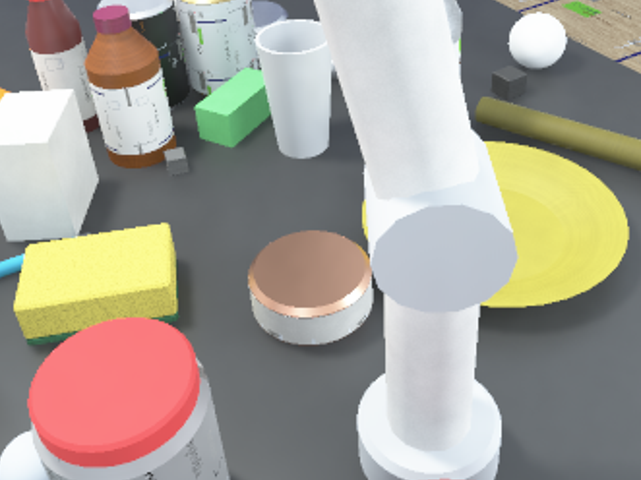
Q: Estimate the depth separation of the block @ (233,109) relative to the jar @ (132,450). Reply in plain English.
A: Taking the jar @ (132,450) as the reference, the block @ (233,109) is farther away by 35.4 cm.
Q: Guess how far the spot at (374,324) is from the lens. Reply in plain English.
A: The spot at (374,324) sits 53.8 cm from the camera.
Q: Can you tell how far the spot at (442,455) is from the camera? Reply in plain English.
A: The depth of the spot at (442,455) is 41.9 cm.
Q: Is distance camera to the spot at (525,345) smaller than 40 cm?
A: No.
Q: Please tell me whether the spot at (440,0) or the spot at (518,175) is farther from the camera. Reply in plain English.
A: Of the spot at (440,0) and the spot at (518,175), the one with the larger depth is the spot at (518,175).
